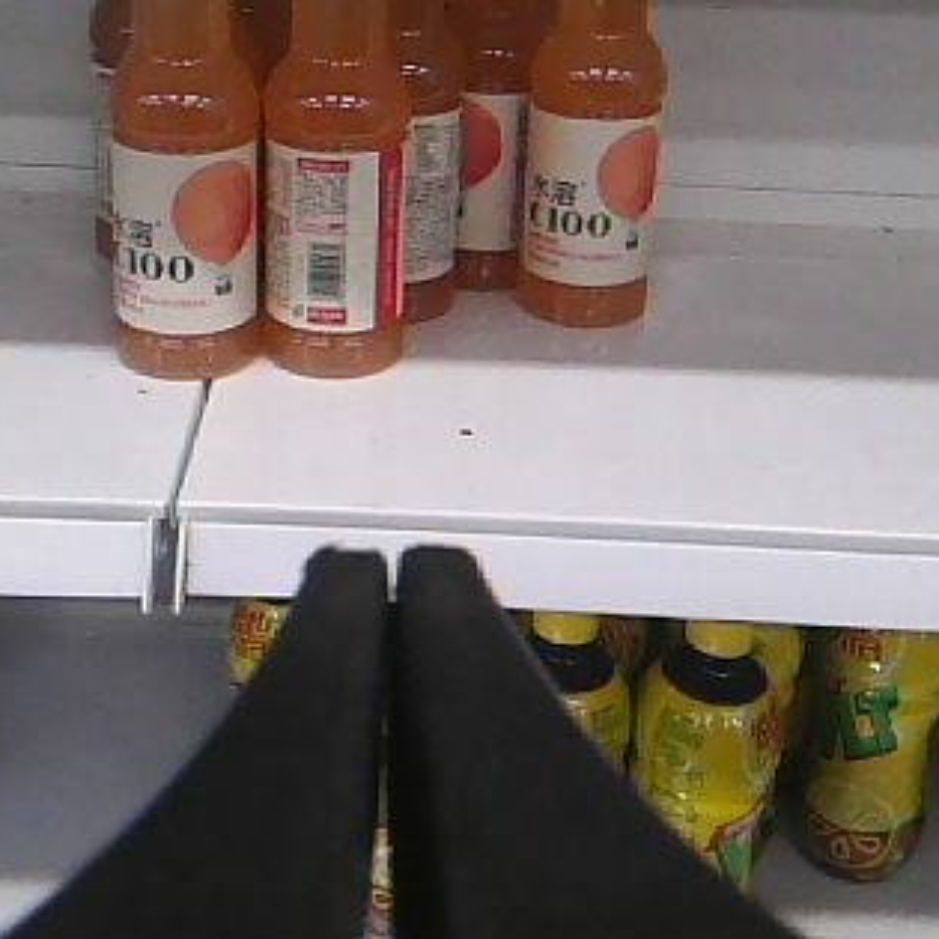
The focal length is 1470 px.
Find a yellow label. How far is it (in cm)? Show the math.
Location: (883, 693)
Edges: (810, 743), (925, 760)
Size in pixels = √((925 − 810)² + (760 − 743)²) = 116 px
Real size ≈ 5.8 cm
Distance from the camera = focal length × real size ÷ size in pixels = 1470 × 5.8 ÷ 116 = 73.5 cm
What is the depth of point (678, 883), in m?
0.072
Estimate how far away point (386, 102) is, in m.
0.617
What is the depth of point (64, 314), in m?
0.707
